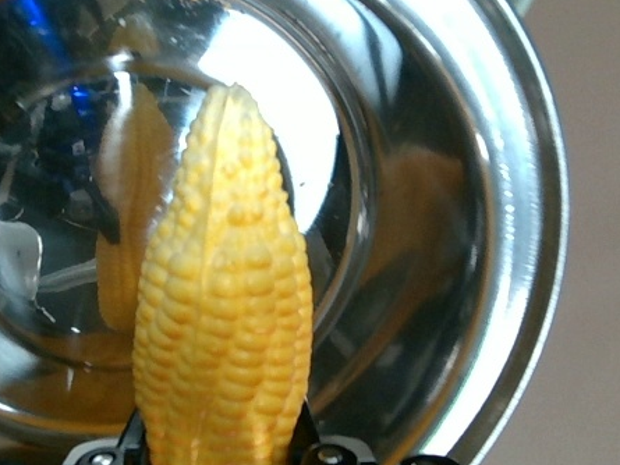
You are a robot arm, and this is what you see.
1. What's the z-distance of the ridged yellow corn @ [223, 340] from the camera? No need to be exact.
Its depth is about 5 inches.
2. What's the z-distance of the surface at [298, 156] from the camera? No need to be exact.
Its depth is about 7 inches.
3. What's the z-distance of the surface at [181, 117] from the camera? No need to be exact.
Its depth is about 7 inches.
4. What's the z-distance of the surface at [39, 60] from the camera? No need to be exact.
Its depth is about 7 inches.
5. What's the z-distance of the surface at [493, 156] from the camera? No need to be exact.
Its depth is about 6 inches.
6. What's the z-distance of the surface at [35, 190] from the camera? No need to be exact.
Its depth is about 7 inches.
